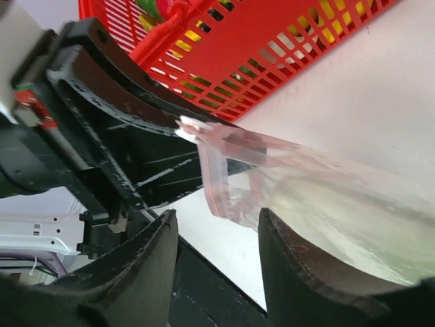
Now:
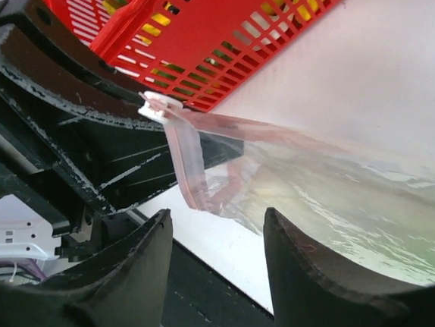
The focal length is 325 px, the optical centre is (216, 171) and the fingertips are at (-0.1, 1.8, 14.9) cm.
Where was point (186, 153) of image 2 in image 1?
[213, 166]
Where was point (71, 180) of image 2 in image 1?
[113, 177]
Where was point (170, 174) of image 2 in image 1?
[198, 178]
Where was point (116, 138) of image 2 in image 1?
[154, 143]
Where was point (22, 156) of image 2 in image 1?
[77, 155]
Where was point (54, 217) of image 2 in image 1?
[95, 209]
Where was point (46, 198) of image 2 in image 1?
[91, 192]
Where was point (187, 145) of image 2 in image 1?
[215, 158]
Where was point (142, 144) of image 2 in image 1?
[176, 150]
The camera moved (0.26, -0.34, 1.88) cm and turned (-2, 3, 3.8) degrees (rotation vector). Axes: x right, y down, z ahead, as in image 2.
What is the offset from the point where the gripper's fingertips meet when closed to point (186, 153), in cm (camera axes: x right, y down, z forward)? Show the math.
Match in image 1: (213, 166)
Lens distortion: small
Without the rotation = (213, 166) rotated by (2, -3, -3.8) degrees = (195, 155)
Disparity in x = 195 - 186 = 9 px, too small to triangulate
Depth by eye ≈ 16.6 cm
Right of the camera = (x - centre x) · depth / focal length = (186 - 216) · 16.6 / 325 = -1.5 cm
Down from the camera = (y - centre y) · depth / focal length = (153 - 171) · 16.6 / 325 = -0.9 cm
Offset = (right, down, depth) - fingertips = (-1.5, -0.9, 16.6) - (-0.1, 1.8, 14.9) = (-1.4, -2.7, 1.7) cm
Would the fingertips close on that exact spot? no
